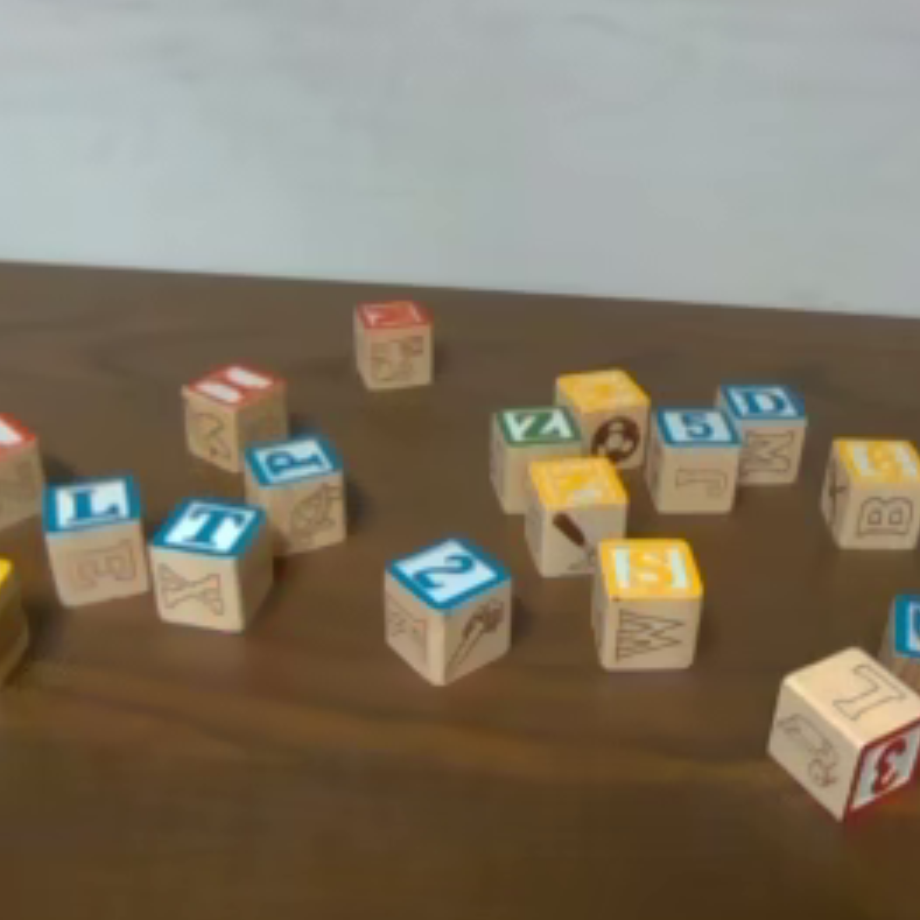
How wide do my fingers need to spread to hold the wooden cube seen at (848, 743) in centimeters? Tell me briefly. Looks like 4.3 cm.
Tell me the distance from the viewpoint to the wooden cube seen at (848, 743). I need it in centimeters. Answer in a sentence. I'd say 30.0 cm.
